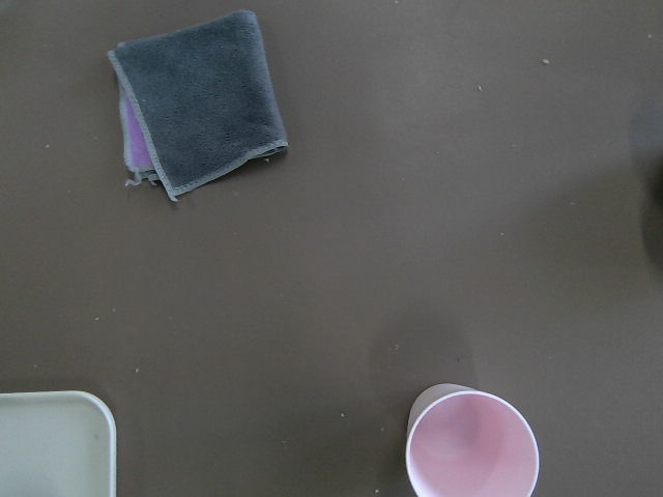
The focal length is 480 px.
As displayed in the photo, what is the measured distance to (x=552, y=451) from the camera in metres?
0.354

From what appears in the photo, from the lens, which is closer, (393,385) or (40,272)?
(393,385)

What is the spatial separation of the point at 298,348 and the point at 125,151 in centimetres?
21.0

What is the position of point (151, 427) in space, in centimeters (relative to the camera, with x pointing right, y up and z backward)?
(-14.1, -14.0, -37.2)

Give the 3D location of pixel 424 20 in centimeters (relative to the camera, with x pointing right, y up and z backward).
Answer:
(7.5, 18.6, -39.2)

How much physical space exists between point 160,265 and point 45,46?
21.8 centimetres

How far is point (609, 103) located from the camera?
37.7 cm

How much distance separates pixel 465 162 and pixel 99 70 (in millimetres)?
314

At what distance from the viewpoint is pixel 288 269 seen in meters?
0.378

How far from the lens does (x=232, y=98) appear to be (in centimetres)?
38.4

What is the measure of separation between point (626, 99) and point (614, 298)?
157 mm

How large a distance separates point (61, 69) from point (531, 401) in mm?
466

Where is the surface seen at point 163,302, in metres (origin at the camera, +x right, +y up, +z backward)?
(-0.135, -0.045, -0.381)

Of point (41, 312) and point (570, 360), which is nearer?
point (570, 360)

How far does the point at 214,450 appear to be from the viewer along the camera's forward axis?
0.367 m

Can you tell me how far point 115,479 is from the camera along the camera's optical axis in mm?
369

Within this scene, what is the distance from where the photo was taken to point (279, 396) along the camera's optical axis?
36.9cm

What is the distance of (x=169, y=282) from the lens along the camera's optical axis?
38.3cm

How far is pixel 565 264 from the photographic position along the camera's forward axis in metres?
0.366

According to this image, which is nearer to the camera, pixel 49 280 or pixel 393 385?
pixel 393 385

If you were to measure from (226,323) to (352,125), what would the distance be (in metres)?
0.187
